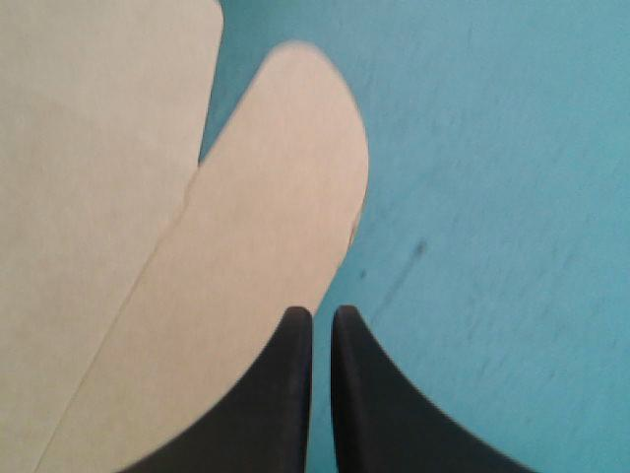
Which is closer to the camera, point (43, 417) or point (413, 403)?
point (413, 403)

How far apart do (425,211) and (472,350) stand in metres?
0.089

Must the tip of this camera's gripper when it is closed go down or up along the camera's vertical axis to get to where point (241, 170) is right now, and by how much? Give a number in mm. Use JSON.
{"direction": "up", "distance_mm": 57}

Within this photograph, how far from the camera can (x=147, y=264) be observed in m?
0.279

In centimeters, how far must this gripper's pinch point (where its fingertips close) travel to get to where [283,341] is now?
2.5

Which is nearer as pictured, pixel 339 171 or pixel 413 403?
pixel 413 403

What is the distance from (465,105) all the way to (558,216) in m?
0.090

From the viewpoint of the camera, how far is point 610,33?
0.315 metres

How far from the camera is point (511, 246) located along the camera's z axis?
0.301 meters

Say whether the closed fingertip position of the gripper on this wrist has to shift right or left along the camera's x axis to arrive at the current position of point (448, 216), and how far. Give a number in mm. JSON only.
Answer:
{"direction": "right", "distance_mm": 81}

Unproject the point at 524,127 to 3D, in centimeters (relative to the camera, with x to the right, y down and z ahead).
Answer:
(13.1, -5.4, 30.6)

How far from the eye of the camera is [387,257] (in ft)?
0.965

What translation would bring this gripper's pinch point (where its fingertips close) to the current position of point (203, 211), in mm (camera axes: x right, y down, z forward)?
(-66, -33, 162)

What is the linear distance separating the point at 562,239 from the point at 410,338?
0.370 ft

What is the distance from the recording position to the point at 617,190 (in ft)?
1.014

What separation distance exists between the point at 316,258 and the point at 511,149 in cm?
13.9

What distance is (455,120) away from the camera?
30.2 cm

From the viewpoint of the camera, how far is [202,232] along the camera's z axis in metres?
0.283

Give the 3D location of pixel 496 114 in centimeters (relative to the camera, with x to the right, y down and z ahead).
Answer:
(11.3, -6.1, 30.4)

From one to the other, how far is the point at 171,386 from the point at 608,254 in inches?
10.86

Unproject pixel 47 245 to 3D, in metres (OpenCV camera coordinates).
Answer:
(-0.148, 0.018, 0.273)

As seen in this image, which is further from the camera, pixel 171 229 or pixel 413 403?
pixel 171 229

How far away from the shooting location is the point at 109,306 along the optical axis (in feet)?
0.907

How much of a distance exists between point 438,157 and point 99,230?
0.204m

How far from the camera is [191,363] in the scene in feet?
0.919
